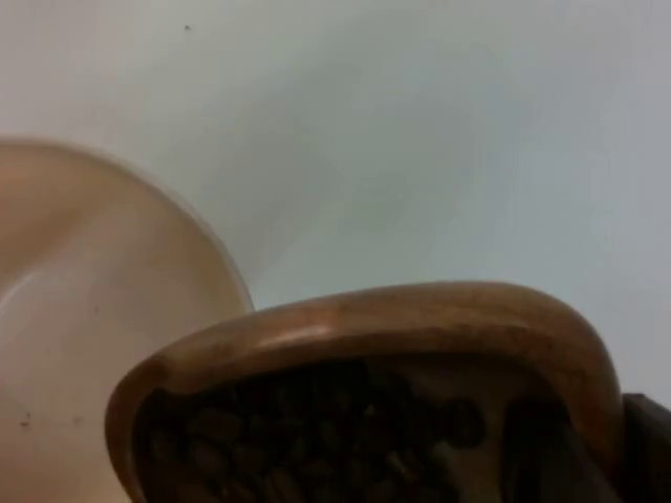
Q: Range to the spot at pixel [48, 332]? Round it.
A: 35cm
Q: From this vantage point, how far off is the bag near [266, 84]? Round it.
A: I can't find the bag in this picture.
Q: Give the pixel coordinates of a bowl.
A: [94, 314]
